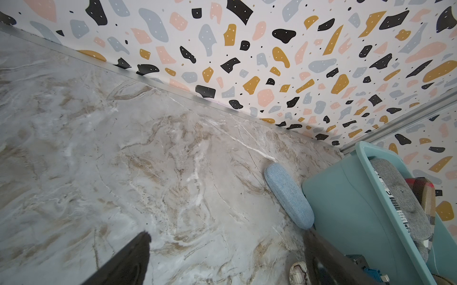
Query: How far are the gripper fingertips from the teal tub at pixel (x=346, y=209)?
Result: 34.7 cm
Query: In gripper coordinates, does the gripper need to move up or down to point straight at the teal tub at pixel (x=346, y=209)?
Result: down
